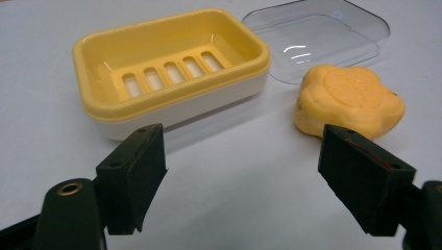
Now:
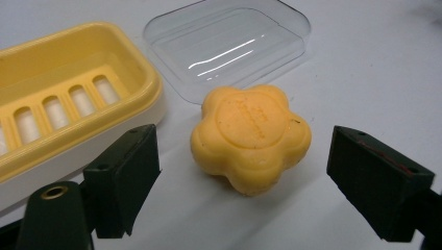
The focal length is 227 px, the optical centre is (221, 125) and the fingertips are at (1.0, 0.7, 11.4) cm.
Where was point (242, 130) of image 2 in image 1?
[348, 93]
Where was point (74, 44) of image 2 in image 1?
[193, 23]
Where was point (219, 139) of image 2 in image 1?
[329, 98]
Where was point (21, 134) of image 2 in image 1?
[148, 86]
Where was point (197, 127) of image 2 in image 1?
[307, 89]
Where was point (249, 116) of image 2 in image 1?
[352, 85]
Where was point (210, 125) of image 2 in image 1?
[319, 88]
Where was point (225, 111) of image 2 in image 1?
[331, 80]
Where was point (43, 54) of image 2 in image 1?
[171, 28]
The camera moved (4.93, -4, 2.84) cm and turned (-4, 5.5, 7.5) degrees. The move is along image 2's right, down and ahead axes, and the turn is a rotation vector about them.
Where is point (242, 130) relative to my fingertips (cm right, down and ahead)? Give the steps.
In image 1: (348, 93)
Lens distortion: small
Without the rotation = (348, 93) rotated by (4, -5.5, -7.5) degrees = (316, 64)
Parallax in x = 316 − 242 = 74 px
Pixels from centre = 316 − 221 = 95 px
Depth = (focal length × move right − pixels from centre × move ahead) / parallax = (227 × 4.93 − 95 × 2.84) / 74 = (1119.11 − 269.8) / 74 = 849.31 / 74 = 11.5 cm
Right of the camera = (x − centre x) × depth / focal length = (242 − 221) × 11.5 / 227 = 1.1 cm
Down from the camera = (y − centre y) × depth / focal length = (130 − 125) × 11.5 / 227 = 0.3 cm
Offset = (right, down, depth) − fingertips = (1.1, 0.3, 11.5) − (1.0, 0.7, 11.4) = (0.1, -0.4, 0.1) cm
Between the fingers? yes
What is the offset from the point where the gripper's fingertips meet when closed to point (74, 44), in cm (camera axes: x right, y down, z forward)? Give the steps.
In image 1: (193, 23)
Lens distortion: small
Without the rotation = (193, 23) rotated by (4, -5.5, -7.5) degrees = (154, 7)
Parallax in x = 154 − 74 = 80 px
Pixels from centre = 154 − 221 = -67 px
Depth = (focal length × move right − pixels from centre × move ahead) / parallax = (227 × 4.93 − (-67) × 2.84) / 80 = (1119.11 − (-190.28)) / 80 = 1309.39 / 80 = 16.4 cm
Right of the camera = (x − centre x) × depth / focal length = (74 − 221) × 16.4 / 227 = -10.6 cm
Down from the camera = (y − centre y) × depth / focal length = (44 − 125) × 16.4 / 227 = -5.9 cm
Offset = (right, down, depth) − fingertips = (-10.6, -5.9, 16.4) − (1.0, 0.7, 11.4) = (-11.6, -6.6, 5.0) cm
Between the fingers? no
